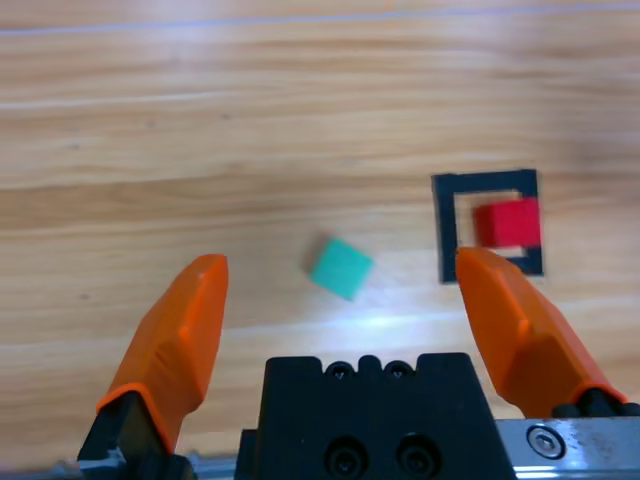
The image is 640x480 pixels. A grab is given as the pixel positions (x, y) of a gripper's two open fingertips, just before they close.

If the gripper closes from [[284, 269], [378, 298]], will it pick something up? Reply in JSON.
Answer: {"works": true}

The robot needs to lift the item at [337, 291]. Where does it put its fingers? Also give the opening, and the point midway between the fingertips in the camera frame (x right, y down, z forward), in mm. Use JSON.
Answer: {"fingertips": [[308, 250], [368, 285]], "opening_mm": 62, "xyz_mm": [18, 22, 353]}

